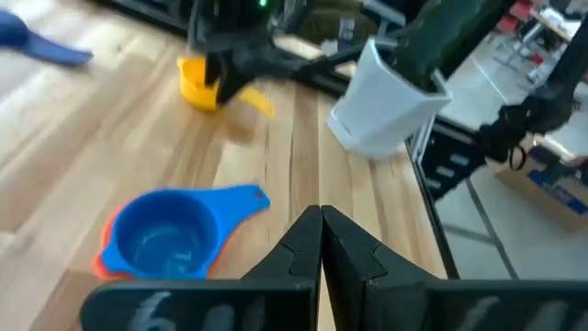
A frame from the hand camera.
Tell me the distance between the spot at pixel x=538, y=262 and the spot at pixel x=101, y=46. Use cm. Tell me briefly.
roughly 268.6 cm
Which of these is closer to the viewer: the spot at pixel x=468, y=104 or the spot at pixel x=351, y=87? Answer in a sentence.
The spot at pixel x=351, y=87 is closer.
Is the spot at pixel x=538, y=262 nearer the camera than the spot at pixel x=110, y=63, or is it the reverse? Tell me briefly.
Closer: the spot at pixel x=110, y=63
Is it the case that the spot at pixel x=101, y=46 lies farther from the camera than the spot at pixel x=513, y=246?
nope
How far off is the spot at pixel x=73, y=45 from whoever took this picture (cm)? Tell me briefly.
About 38.8 cm.
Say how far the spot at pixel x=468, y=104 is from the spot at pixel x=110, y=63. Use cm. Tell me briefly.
389.2 cm
